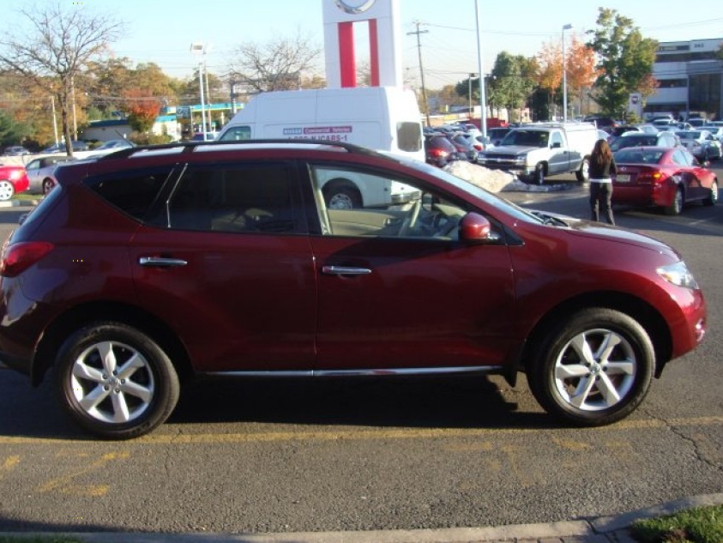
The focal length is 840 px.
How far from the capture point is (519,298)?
5188mm

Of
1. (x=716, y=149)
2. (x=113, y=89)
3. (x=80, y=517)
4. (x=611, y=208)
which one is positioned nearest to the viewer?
(x=80, y=517)

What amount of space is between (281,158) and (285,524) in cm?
234

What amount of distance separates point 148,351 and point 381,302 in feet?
4.82

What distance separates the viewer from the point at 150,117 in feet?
209

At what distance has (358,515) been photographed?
13.8 feet

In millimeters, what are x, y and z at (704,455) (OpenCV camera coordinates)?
(1984, 1067, 4882)

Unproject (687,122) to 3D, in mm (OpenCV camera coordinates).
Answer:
(23084, -10566, 60272)

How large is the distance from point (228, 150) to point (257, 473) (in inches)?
81.8

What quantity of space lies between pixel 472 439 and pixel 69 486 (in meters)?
2.40

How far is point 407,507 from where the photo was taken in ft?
14.1

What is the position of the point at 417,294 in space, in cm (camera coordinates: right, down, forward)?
(34, 14, 515)

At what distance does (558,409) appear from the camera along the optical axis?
5.29 metres

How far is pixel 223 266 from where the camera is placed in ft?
16.8

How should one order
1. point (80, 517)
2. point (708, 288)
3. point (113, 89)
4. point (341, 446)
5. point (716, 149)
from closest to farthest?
point (80, 517)
point (341, 446)
point (708, 288)
point (716, 149)
point (113, 89)

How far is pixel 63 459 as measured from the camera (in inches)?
197

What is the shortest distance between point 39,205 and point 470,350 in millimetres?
2972

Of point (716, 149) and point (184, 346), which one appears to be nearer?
point (184, 346)

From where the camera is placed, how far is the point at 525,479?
15.1 feet

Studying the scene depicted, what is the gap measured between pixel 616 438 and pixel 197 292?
108 inches

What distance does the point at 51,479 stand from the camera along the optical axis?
4.70 m

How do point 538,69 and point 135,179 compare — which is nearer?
point 135,179

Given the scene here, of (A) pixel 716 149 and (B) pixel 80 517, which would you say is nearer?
(B) pixel 80 517
